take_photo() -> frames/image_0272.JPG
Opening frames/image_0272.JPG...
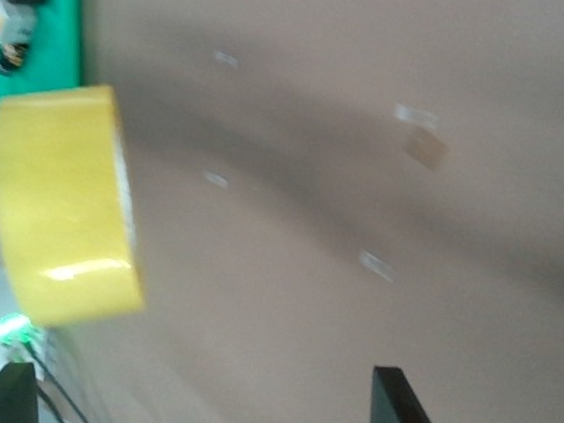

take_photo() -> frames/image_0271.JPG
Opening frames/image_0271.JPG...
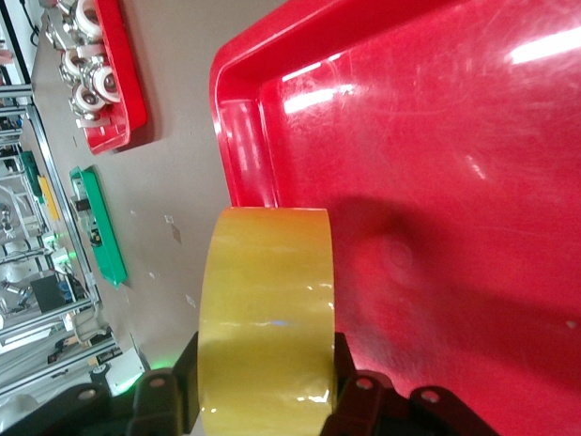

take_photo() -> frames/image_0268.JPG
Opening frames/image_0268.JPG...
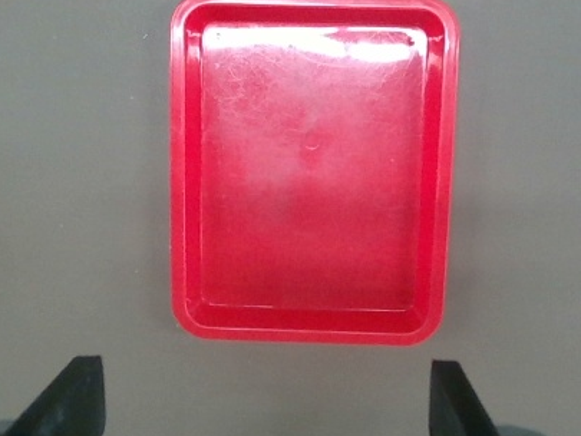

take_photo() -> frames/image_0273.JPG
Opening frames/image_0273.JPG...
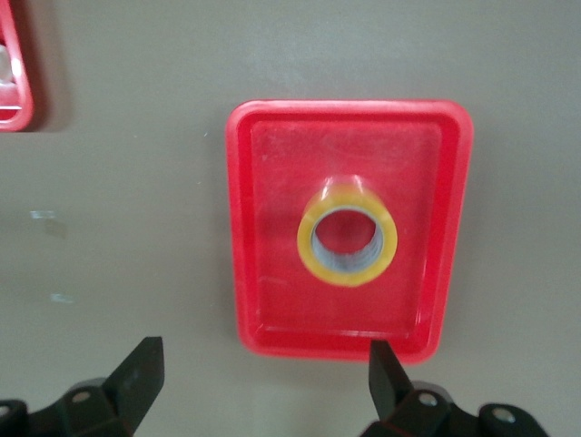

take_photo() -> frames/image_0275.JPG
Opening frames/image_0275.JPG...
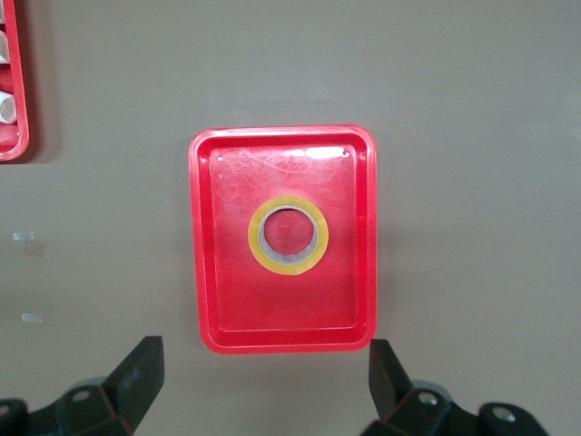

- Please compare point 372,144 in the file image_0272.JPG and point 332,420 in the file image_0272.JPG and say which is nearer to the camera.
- point 372,144 in the file image_0272.JPG
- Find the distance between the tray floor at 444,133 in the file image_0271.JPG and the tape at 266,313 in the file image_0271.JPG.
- roughly 10.8 cm
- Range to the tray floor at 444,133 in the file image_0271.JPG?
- roughly 15.9 cm
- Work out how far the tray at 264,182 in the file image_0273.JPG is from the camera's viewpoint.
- roughly 43.1 cm
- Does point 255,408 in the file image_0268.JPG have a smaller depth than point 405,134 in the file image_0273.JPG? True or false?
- false
